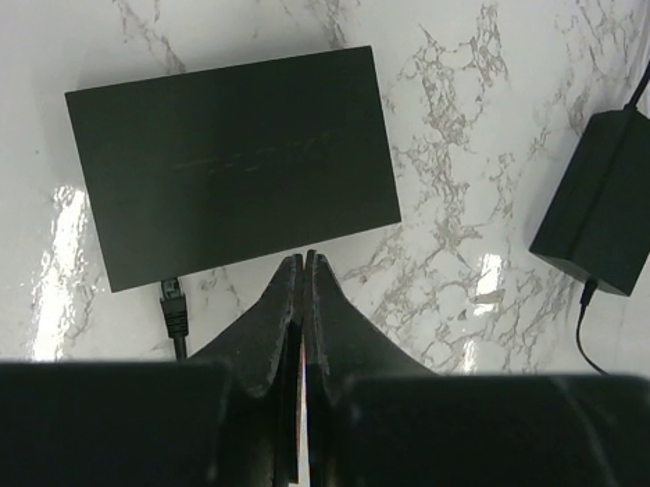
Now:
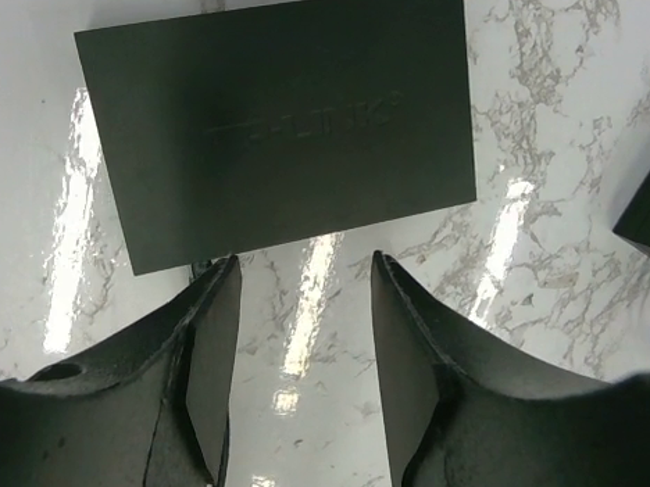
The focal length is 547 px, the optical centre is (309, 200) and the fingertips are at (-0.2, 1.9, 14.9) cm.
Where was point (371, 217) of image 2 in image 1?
[313, 237]
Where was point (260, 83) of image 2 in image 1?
[215, 128]
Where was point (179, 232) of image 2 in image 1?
[150, 253]
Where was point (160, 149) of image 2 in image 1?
[134, 183]
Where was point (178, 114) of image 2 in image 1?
[149, 154]
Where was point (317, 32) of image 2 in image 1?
[258, 87]
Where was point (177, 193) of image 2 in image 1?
[148, 220]
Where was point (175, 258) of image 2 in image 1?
[147, 276]
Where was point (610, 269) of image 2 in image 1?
[532, 285]
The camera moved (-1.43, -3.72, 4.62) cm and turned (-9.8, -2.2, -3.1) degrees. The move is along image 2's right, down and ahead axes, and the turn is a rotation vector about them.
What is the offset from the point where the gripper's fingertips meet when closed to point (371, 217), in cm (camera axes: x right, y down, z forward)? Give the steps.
In image 1: (313, 237)
Lens distortion: small
With the camera's turn undone = (313, 237) rotated by (9.8, 2.2, 3.1) degrees = (335, 144)
Disparity in y = 144 - 217 = -73 px
Pixels from centre = 144 - 200 = -56 px
Depth = (focal length * move down - pixels from centre * move ahead) / disparity = (547 * (-3.72) - (-56) * 4.62) / (-73) = (-2034.84 - (-258.72)) / (-73) = -1776.12 / (-73) = 24.3 cm
Right of the camera = (x - centre x) * depth / focal length = (371 - 309) * 24.3 / 547 = 2.8 cm
Down from the camera = (y - centre y) * depth / focal length = (217 - 200) * 24.3 / 547 = 0.8 cm
Offset = (right, down, depth) - fingertips = (2.8, 0.8, 24.3) - (-0.2, 1.9, 14.9) = (3.0, -1.1, 9.4) cm
Would closing now pinch that exact spot? no
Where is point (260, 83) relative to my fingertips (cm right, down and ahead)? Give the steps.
In image 1: (215, 128)
Lens distortion: small
With the camera's turn undone = (215, 128) rotated by (9.8, 2.2, 3.1) degrees = (240, 26)
Disparity in y = 26 - 83 = -57 px
Pixels from centre = 26 - 200 = -174 px
Depth = (focal length * move down - pixels from centre * move ahead) / disparity = (547 * (-3.72) - (-174) * 4.62) / (-57) = (-2034.84 - (-803.88)) / (-57) = -1230.96 / (-57) = 21.6 cm
Right of the camera = (x - centre x) * depth / focal length = (260 - 309) * 21.6 / 547 = -1.9 cm
Down from the camera = (y - centre y) * depth / focal length = (83 - 200) * 21.6 / 547 = -4.6 cm
Offset = (right, down, depth) - fingertips = (-1.9, -4.6, 21.6) - (-0.2, 1.9, 14.9) = (-1.7, -6.5, 6.7) cm
Would closing now pinch that exact spot? no
